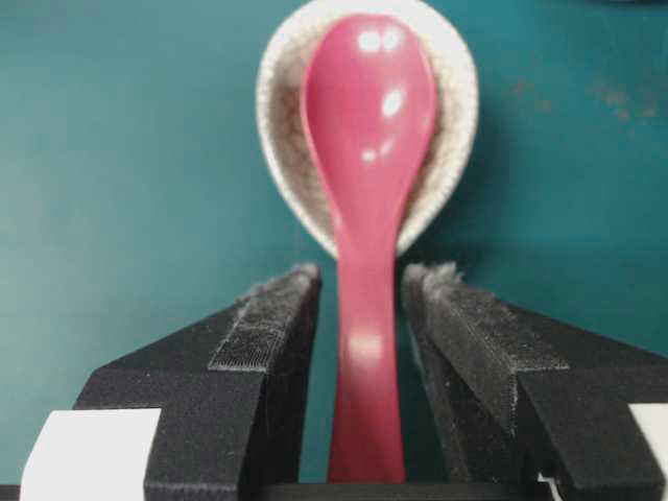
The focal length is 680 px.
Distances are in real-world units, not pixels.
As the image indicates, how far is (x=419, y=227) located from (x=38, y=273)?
4.33 inches

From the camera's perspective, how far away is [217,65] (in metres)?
0.23

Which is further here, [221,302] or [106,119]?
[106,119]

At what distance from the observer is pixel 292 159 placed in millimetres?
197

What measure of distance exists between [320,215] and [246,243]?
0.089 ft

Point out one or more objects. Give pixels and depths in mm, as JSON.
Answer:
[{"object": "speckled off-white dish", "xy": [280, 126], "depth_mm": 196}, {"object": "pink spoon handle", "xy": [365, 344], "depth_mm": 169}]

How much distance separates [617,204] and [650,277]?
0.083 ft

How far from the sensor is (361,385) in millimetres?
165

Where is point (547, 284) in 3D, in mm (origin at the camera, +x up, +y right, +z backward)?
(-7, 65, -201)

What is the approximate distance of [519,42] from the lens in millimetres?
237

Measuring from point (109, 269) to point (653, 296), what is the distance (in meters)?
0.16

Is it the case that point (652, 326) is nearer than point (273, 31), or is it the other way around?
point (652, 326)

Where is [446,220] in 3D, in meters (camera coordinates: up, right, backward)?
(0.012, 0.036, -0.208)

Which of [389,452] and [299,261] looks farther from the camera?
[299,261]

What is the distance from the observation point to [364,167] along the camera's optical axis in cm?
19.3

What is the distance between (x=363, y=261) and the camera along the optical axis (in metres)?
0.18

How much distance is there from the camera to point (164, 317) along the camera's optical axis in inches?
7.57

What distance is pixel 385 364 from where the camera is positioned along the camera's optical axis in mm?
167
